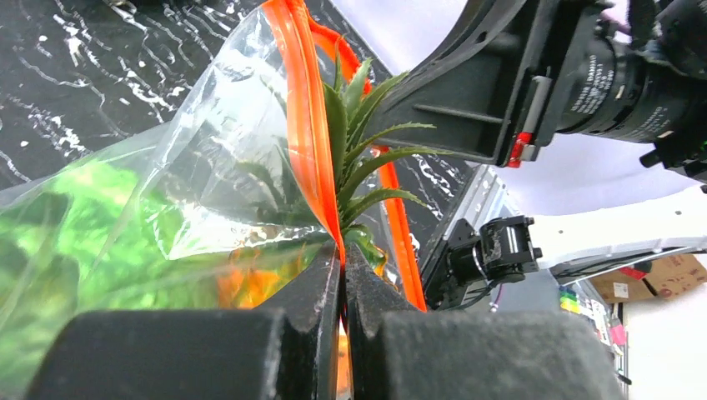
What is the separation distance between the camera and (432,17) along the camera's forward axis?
2.173 feet

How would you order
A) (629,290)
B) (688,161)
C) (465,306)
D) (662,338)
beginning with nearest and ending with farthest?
(688,161), (465,306), (662,338), (629,290)

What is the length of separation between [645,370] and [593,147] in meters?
2.333

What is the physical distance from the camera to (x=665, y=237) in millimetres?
416

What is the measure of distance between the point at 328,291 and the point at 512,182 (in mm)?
785

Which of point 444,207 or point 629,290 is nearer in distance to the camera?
point 444,207

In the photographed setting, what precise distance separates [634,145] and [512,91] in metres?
0.595

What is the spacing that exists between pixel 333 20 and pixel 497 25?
1.860 feet

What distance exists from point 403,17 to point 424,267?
47.2 centimetres

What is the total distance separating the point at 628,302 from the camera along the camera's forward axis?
264.6 cm

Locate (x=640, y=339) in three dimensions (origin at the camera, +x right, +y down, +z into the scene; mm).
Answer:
(1929, 895, 2336)

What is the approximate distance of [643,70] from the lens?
199 millimetres

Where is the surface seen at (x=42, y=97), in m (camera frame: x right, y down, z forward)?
(-0.299, -0.105, 0.350)

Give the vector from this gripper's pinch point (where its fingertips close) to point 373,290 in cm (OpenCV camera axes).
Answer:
(0.9, 0.3, -5.8)

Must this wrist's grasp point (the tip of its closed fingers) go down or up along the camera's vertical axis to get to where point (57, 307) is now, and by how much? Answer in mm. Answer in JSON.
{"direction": "down", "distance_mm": 50}

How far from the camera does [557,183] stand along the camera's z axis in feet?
2.399

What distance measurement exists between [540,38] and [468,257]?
1.366 feet

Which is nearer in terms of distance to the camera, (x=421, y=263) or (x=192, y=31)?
(x=192, y=31)

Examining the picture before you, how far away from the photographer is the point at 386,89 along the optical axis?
202 millimetres

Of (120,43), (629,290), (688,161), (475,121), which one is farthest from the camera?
(629,290)

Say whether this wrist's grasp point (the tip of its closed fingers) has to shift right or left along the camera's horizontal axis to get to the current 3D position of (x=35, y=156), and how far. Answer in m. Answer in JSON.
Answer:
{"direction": "left", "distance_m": 0.286}

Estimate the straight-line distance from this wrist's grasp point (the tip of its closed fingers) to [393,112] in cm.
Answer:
8.5

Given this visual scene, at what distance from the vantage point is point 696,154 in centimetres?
22.4

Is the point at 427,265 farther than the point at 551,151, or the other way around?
the point at 551,151

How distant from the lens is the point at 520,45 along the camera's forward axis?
181 mm

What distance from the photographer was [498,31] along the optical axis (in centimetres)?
17.6

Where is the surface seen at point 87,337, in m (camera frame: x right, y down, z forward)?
(-0.024, 0.012, 0.032)
